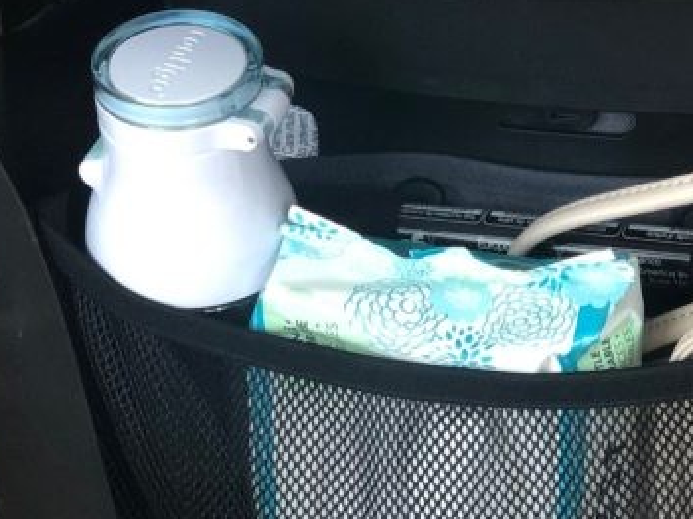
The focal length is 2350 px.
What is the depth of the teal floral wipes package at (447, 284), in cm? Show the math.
Edges: (269, 274), (643, 324)
True span ≈ 11.8 cm
Apparent span = √((643 − 269)² + (324 − 274)²) = 377 px
Depth = focal length × true span / apparent span = 2350 × 11.8 / 377 = 73.6 cm
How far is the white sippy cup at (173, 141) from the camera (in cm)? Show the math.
Edges: (186, 9), (186, 309)
True span ≈ 9.5 cm
Apparent span = 309 − 9 = 300 px
Depth = focal length × true span / apparent span = 2350 × 9.5 / 300 = 74.4 cm
